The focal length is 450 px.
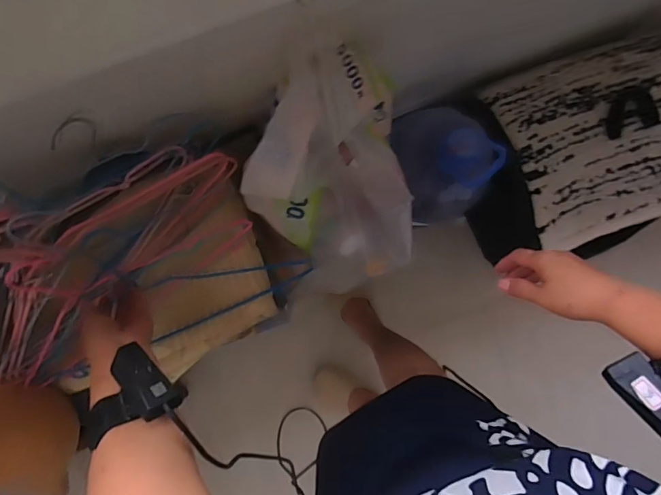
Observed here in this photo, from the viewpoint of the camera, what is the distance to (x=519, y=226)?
99.3 cm

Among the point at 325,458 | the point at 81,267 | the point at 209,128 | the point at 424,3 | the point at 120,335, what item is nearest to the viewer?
the point at 120,335

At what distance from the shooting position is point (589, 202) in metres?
0.942

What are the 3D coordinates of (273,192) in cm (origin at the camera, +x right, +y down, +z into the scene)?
(-6.6, -6.3, 52.1)

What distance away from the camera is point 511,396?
120.7cm

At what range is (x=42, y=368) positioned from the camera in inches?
25.09

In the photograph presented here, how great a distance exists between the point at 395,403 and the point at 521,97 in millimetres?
665

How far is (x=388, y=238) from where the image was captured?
0.667 meters

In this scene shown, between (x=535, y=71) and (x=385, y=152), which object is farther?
(x=535, y=71)

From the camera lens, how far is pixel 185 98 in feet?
1.934

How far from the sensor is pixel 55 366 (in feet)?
2.144

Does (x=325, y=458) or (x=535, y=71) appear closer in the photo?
(x=325, y=458)

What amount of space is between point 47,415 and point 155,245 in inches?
12.08

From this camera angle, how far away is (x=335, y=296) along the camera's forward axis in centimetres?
114.8

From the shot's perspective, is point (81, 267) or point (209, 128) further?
point (209, 128)

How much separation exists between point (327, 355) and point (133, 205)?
744mm

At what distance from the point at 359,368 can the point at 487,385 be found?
0.369 metres

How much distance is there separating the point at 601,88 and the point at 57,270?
102.8 centimetres

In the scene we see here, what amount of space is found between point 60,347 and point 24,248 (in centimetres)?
20.8

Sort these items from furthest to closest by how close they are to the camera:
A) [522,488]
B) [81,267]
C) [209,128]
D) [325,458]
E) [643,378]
1. [325,458]
2. [209,128]
3. [81,267]
4. [643,378]
5. [522,488]

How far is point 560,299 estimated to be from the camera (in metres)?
0.445

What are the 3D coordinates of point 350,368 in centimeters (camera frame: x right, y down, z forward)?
(5.0, 31.1, 115.7)

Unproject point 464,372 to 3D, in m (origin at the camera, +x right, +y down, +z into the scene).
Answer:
(0.370, 0.347, 1.250)
